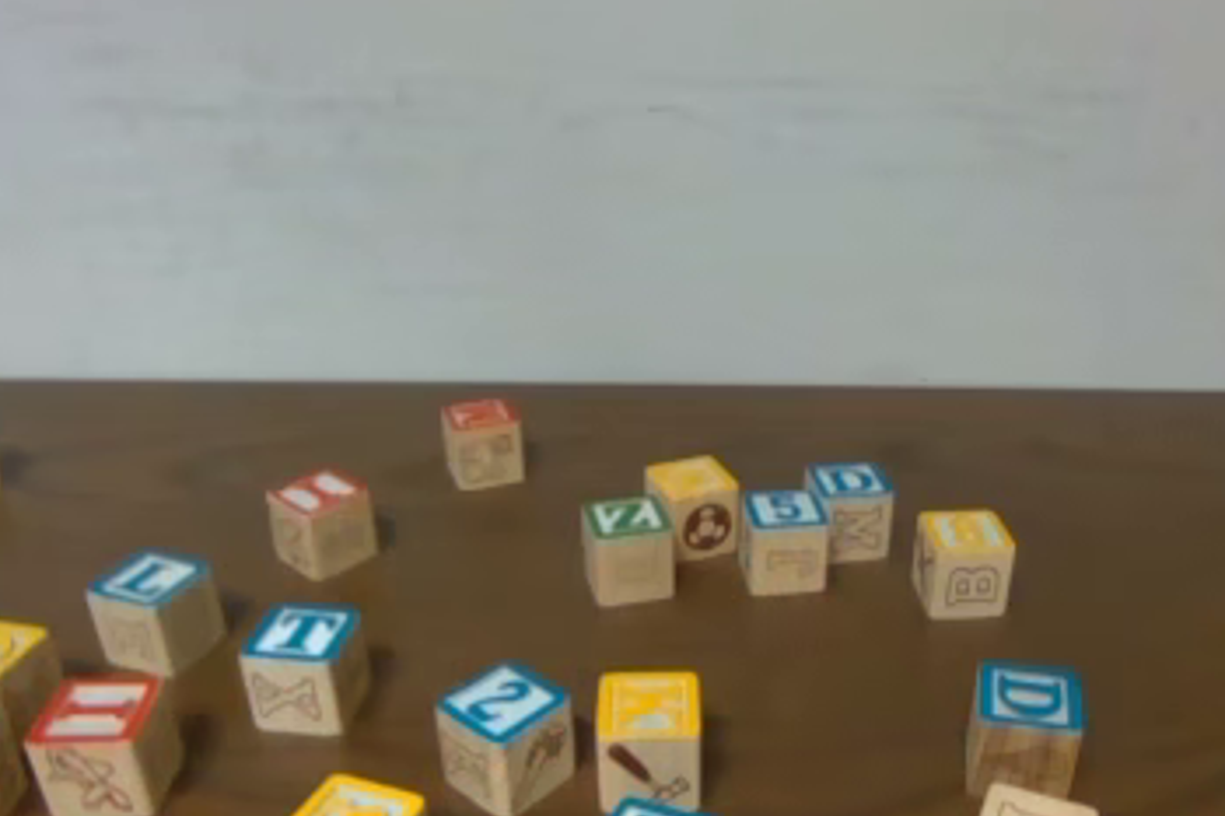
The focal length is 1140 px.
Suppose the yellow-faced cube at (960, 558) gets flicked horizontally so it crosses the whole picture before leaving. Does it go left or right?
Left.

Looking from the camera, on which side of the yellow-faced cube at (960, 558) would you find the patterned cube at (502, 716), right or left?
Left.

